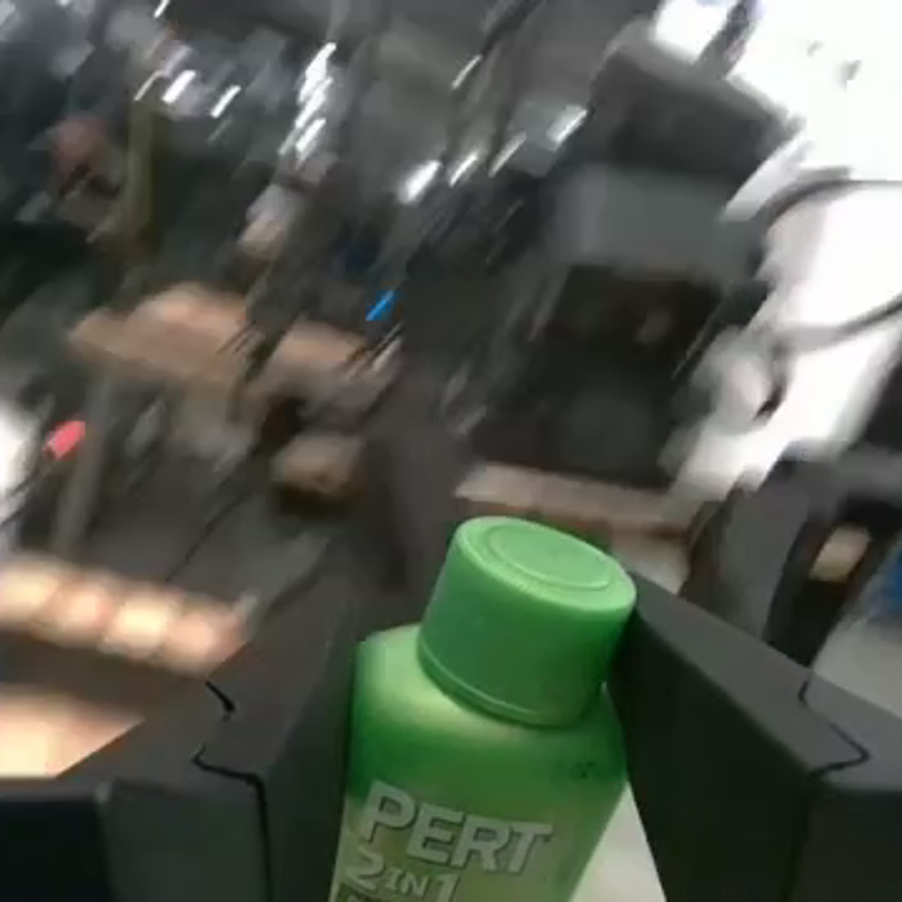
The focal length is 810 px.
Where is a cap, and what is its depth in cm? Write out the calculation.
Location: (532, 605)
Endpoints: (437, 588), (612, 655)
Size in pixels = √((612 - 437)² + (655 - 588)²) = 187 px
Actual size ≈ 2.1 cm
Depth = focal length × actual size / size in pixels = 810 × 2.1 / 187 = 9.1 cm
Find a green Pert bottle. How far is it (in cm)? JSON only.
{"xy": [487, 740], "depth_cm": 8.6}
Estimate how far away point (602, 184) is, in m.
0.220
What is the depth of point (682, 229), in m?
0.211
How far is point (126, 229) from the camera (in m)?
3.993
